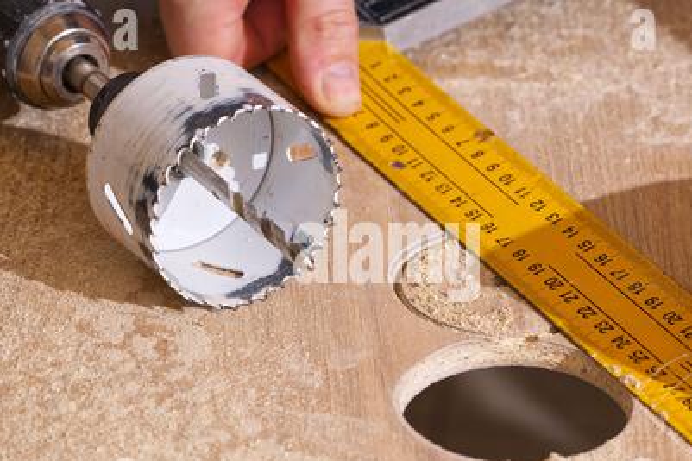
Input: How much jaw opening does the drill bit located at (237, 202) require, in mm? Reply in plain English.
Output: Measured across, the drill bit located at (237, 202) comes to 7 millimetres.
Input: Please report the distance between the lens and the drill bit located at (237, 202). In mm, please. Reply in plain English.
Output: In this image, the depth of the drill bit located at (237, 202) is roughly 792 millimetres.
